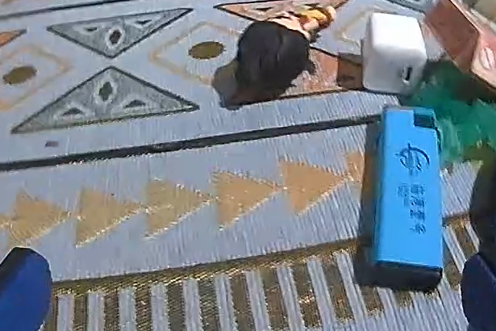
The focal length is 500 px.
- Sorting detections by x ascending, would the blue lighter come after or before an object sitting exactly at the image centre?
- after
- If the photo is cropped starting at the upper edge, would the blue lighter be removed before the white charger cube at pixel <393, 54>?
- no
- Discarding the one that sits higher in the picture, which of the white charger cube at pixel <393, 54> or the blue lighter is kept?
- the blue lighter
- Excluding the object nearer the left edge of the view, which one remains, the dark figurine or the white charger cube at pixel <393, 54>?
- the white charger cube
- If you walked around to the far side and faced the camera, would the blue lighter be on your right or left relative to the dark figurine?
- left
